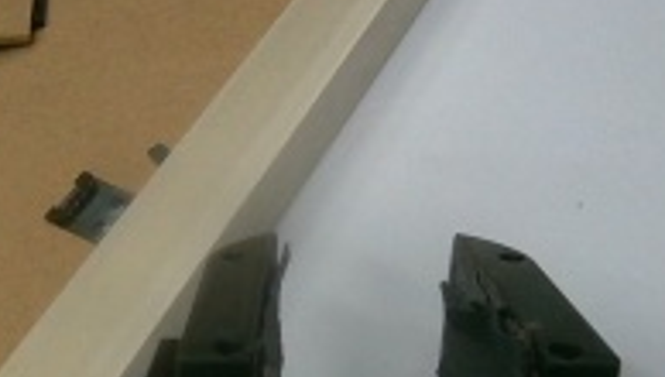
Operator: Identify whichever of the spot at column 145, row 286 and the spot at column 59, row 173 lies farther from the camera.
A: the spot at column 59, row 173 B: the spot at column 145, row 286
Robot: A
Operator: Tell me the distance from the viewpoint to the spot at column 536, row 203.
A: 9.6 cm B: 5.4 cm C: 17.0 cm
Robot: C
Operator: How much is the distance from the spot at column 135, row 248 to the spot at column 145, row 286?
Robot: 1.0 cm
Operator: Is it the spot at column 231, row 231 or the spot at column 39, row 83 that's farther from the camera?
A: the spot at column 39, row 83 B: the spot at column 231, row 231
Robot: A
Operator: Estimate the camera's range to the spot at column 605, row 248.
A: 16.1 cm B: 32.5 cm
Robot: A
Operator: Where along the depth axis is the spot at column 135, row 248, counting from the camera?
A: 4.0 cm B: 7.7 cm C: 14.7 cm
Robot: C
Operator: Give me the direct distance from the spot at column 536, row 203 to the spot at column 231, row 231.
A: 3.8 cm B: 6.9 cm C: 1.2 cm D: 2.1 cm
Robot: B
